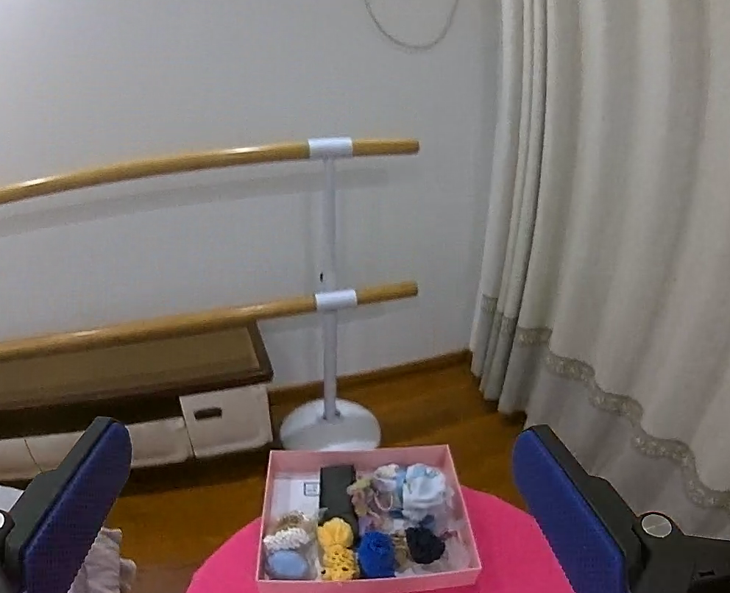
Checking the pale blue cloth at (x=423, y=486) against the royal blue knit at (x=377, y=549), the one with less depth is the royal blue knit.
Comparing how far the light blue ball at (x=285, y=566) and pixel (x=263, y=427) are from the camera, the nearer is the light blue ball at (x=285, y=566).
Straight-line distance, the low TV cabinet at (x=82, y=406) to pixel (x=359, y=23): 1.5m.
The royal blue knit at (x=377, y=549) and pixel (x=263, y=427) sit about 1.1m from each other.
Relative to the low TV cabinet at (x=82, y=406), pixel (x=473, y=382) is further back by 0.8m.
Measured in 3D, the distance from the pale blue cloth at (x=423, y=486) to the dark scrunchie at (x=423, y=546) is 0.1m.
From the lens, the dark scrunchie at (x=423, y=546) is about 0.6m away.
